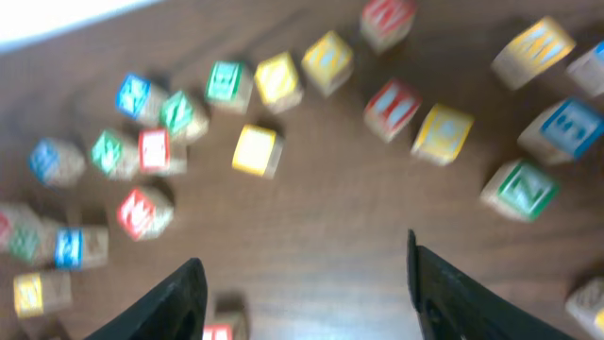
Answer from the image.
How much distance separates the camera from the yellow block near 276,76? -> 256 millimeters
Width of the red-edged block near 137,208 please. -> 33 millimeters
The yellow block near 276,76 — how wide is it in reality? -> 34 millimeters
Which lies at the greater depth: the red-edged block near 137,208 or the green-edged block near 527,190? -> the red-edged block
